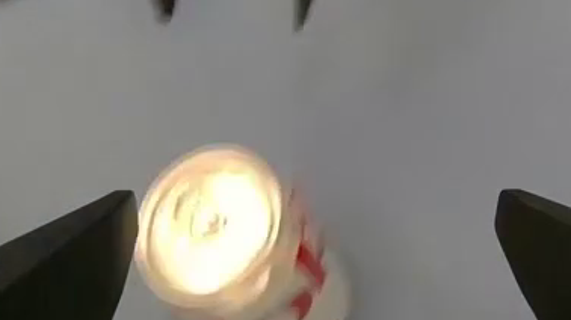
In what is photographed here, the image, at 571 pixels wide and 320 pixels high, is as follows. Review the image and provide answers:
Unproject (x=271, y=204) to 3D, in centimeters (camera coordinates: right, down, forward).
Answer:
(-0.5, 1.6, 17.5)

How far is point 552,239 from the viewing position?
91mm

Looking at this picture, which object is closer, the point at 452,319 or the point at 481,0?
the point at 452,319

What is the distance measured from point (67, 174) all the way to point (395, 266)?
0.267 m

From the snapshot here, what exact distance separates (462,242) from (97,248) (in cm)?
25.0

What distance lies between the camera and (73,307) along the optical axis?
8.1cm

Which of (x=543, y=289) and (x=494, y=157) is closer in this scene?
(x=543, y=289)

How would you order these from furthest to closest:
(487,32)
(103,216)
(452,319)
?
(487,32)
(452,319)
(103,216)

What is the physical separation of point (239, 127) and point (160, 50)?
0.128m

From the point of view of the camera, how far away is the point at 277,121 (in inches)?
14.61

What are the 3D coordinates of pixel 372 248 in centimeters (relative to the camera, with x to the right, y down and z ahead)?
(5.3, 5.3, 30.5)

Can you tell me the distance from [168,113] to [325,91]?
0.131m

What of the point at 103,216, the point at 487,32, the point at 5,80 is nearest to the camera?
the point at 103,216

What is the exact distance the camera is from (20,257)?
0.239ft

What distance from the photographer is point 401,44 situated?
0.378 m

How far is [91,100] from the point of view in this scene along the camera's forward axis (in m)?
0.432

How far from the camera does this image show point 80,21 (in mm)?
496

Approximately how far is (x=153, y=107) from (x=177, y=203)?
0.246 meters

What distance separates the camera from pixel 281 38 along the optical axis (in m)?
0.414

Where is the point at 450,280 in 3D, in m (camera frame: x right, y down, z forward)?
(0.094, 0.068, 0.285)

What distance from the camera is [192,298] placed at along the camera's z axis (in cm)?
16.6

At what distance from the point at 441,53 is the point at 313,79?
0.098 meters

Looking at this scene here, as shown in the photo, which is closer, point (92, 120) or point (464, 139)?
point (464, 139)
